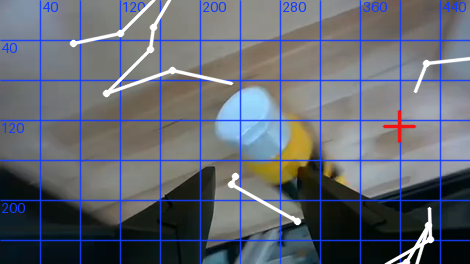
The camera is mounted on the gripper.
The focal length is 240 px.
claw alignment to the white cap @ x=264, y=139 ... Right: 2mm and up: 19mm.
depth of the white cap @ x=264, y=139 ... 100mm.
